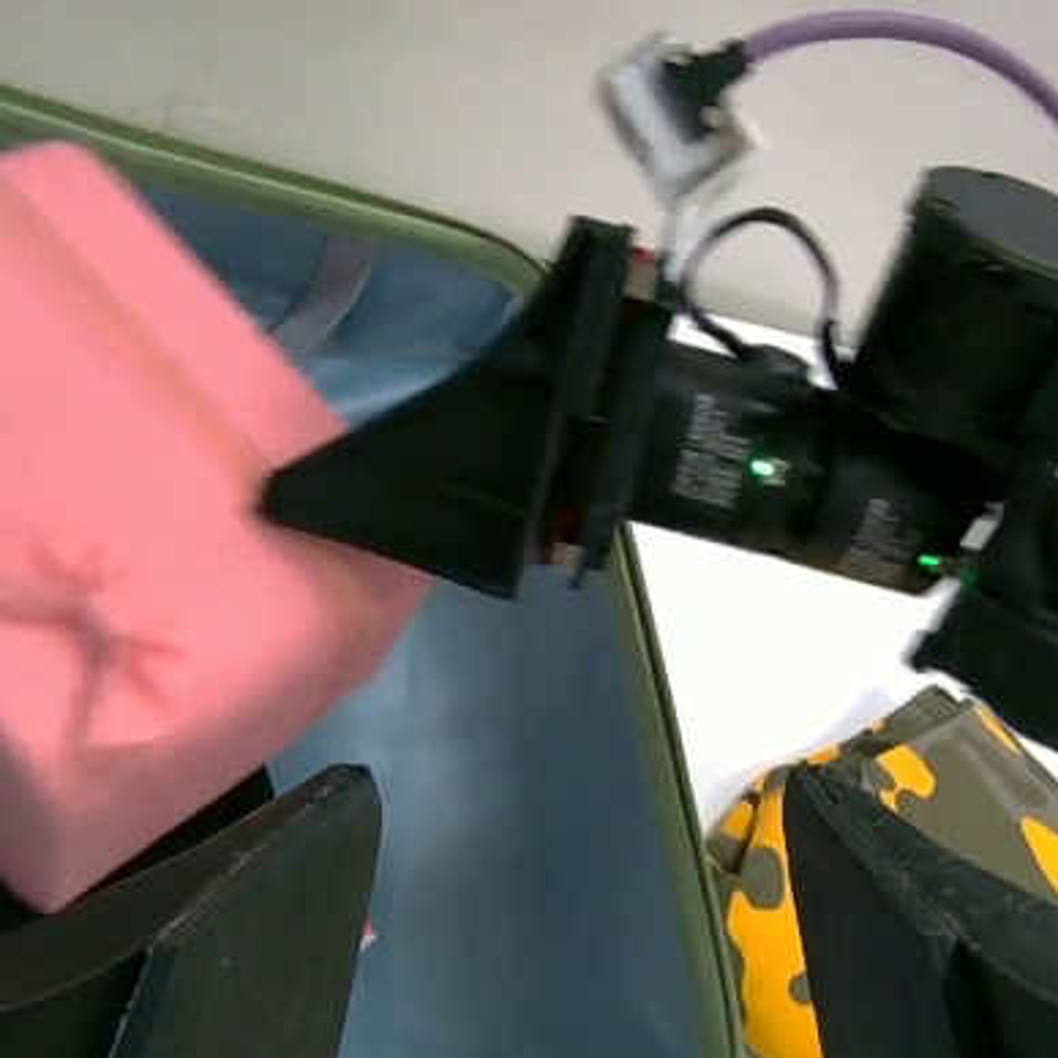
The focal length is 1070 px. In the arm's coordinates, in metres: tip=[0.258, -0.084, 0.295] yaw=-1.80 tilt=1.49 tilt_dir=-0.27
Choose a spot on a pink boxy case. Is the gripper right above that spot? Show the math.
Pink boxy case: at (14, 421)
Going straight down, the gripper lands at: (335, 1025)
Gap right in the image ≈ -0.108 m
Gap up in the image ≈ 0.136 m
Image right, in the arm's axes = (cos(yaw), sin(yaw)) = (cos(-1.80), sin(-1.80)) = (-0.227, -0.974)
Image up, in the arm's axes = (-sin(yaw), cos(yaw)) = (0.974, -0.227)
Move = gap right × image right + gap up × image up = -0.108 × (-0.227, -0.974) + 0.136 × (0.974, -0.227) = (0.157, 0.074) m
Goal = tip + move = (0.258, -0.084) + (0.157, 0.074) = (0.415, -0.010) m
Length of the move = √(0.157² + 0.074²) = 0.174 m
Lined up (within 0.02 m)? 0.174 ≥ 0.02, so no
